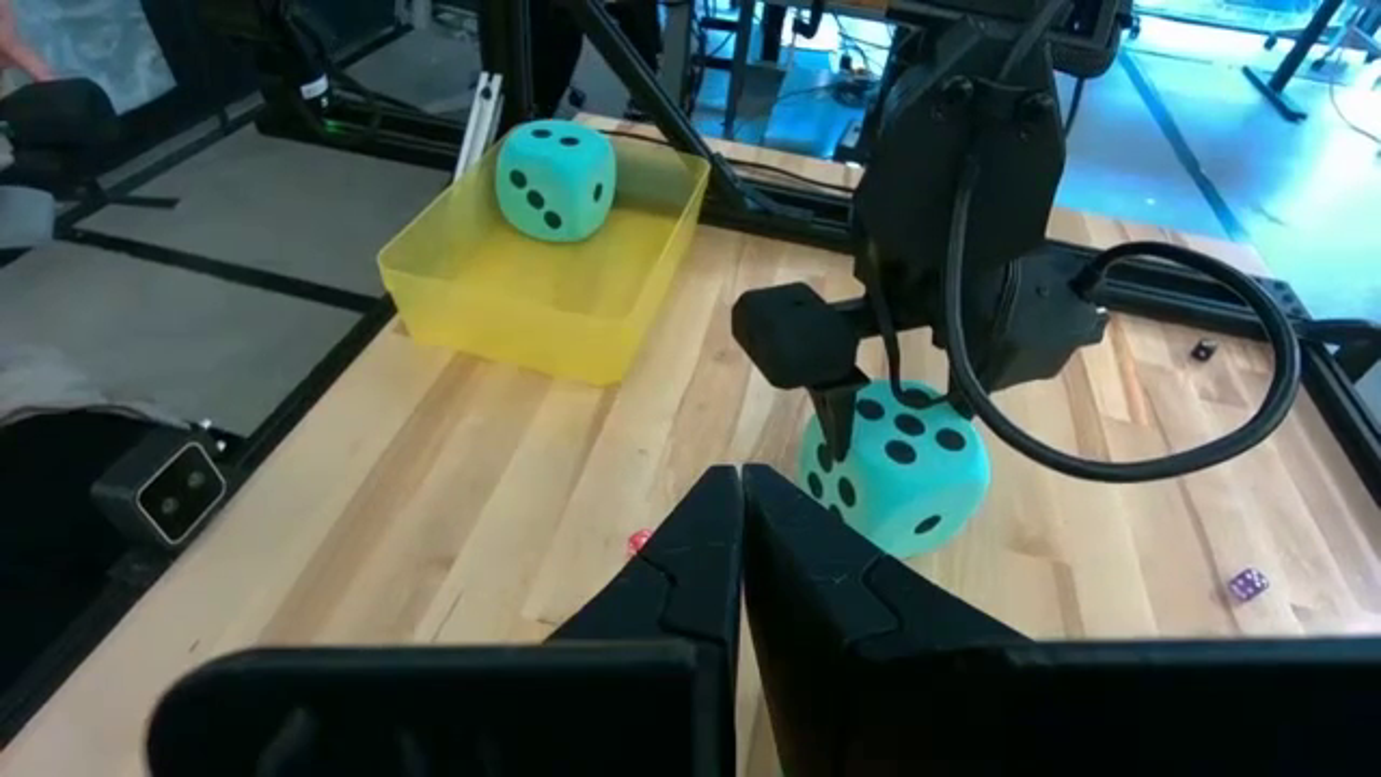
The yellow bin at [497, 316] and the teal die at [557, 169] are 16.5cm apart.
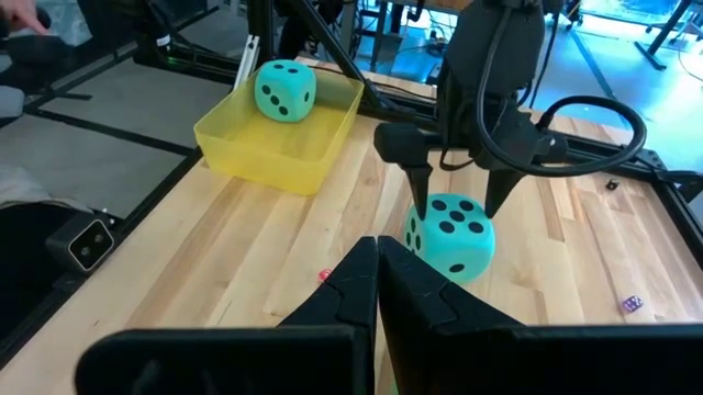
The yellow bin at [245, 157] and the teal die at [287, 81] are 16.9cm apart.
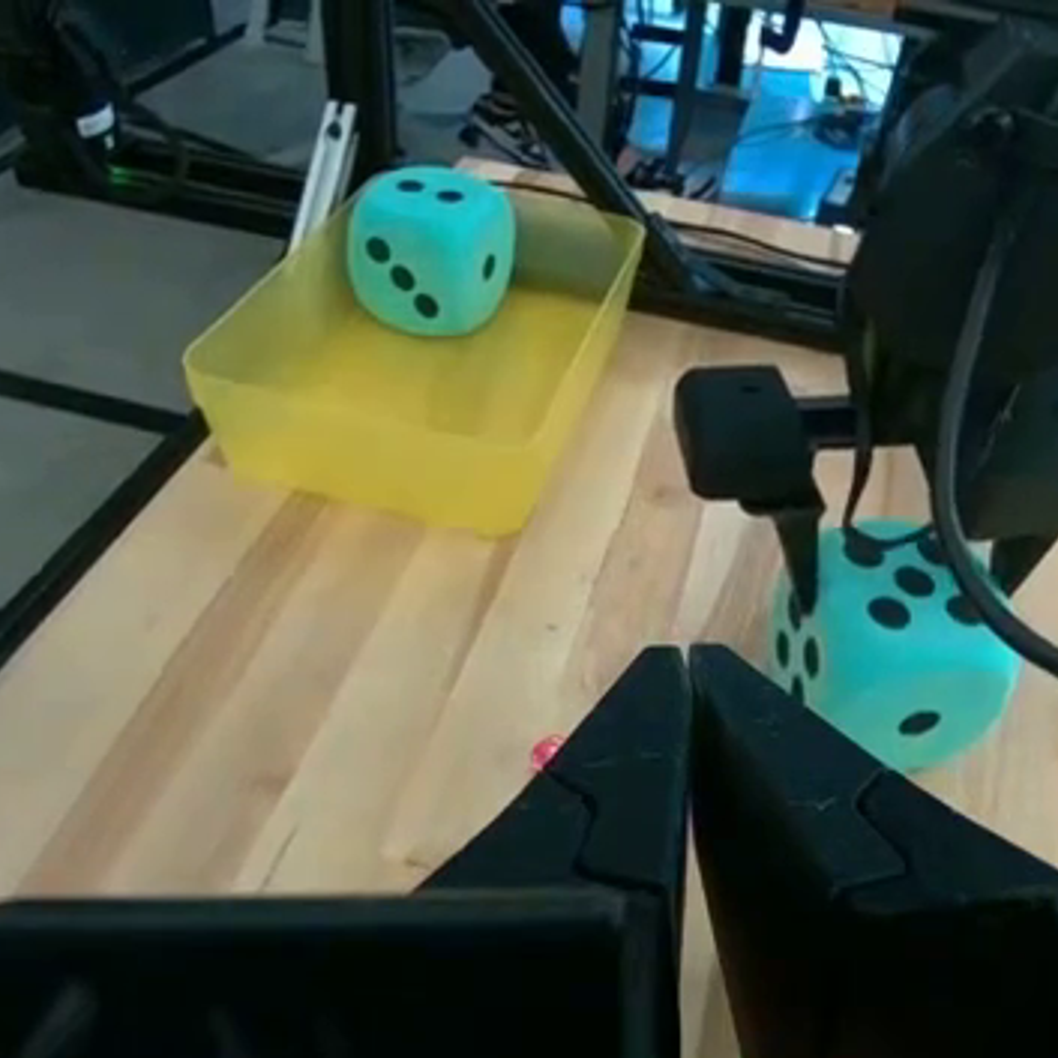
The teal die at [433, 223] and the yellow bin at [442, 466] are 18.4cm apart.
